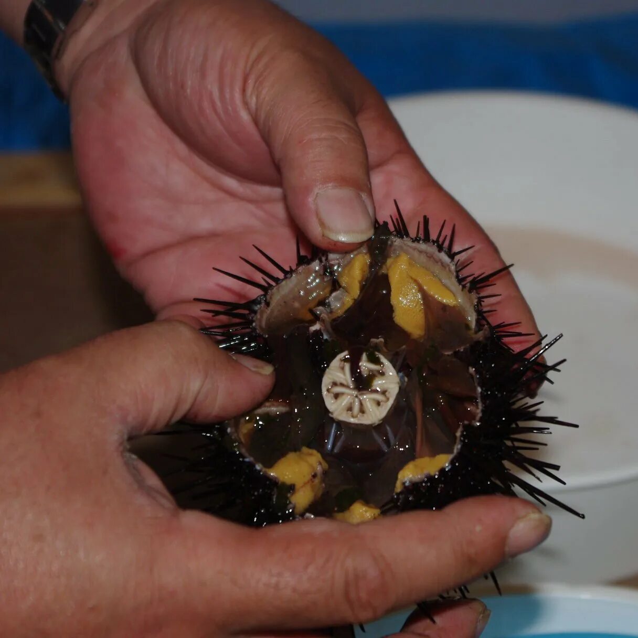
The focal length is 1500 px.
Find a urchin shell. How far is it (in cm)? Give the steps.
Pixel: (474, 439)
Endpoints: (175, 431), (563, 362)
Span in pixels = √((563 − 175)² + (431 − 362)²) = 394 px
True span ≈ 9.8 cm
Distance from the camera = focal length × true span / span in pixels = 1500 × 9.8 / 394 = 37.3 cm
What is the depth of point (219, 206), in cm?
47.8
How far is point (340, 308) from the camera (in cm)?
39.5
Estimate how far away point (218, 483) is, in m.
0.369
